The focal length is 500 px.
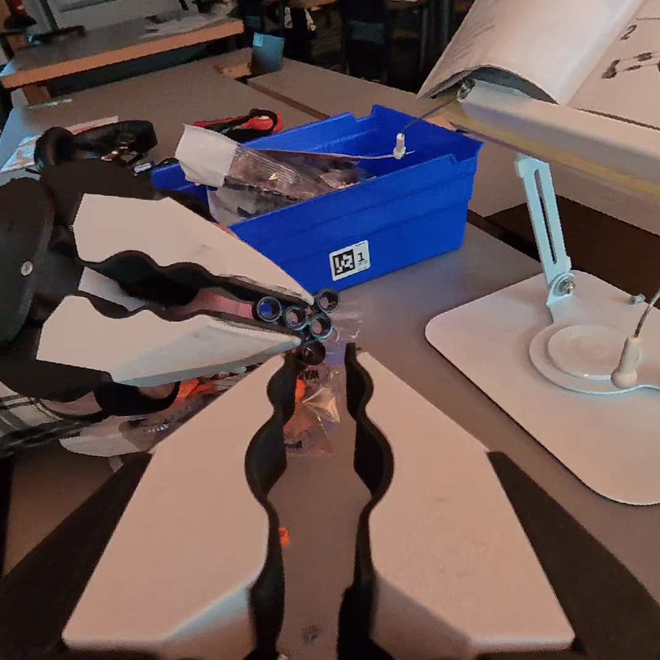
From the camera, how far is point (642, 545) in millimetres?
257

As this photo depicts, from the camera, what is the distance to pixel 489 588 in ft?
0.215

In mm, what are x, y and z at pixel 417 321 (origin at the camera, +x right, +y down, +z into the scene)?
(78, -4, 455)

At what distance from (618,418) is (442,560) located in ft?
1.019

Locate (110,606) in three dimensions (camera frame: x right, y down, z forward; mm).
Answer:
(-29, 37, 61)

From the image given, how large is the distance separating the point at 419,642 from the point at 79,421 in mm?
333

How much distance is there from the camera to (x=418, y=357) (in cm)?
41.4

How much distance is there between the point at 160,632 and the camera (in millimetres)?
58

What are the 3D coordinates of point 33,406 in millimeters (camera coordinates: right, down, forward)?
(-185, 49, 305)

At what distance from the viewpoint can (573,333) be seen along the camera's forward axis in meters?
0.390

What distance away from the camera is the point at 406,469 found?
88 millimetres

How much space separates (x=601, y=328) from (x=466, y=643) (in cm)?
38.5

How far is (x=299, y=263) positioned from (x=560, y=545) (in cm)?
41.6

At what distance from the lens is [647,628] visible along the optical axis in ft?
0.198

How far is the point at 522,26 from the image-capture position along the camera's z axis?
29.3 centimetres

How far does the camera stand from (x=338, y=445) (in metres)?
0.348
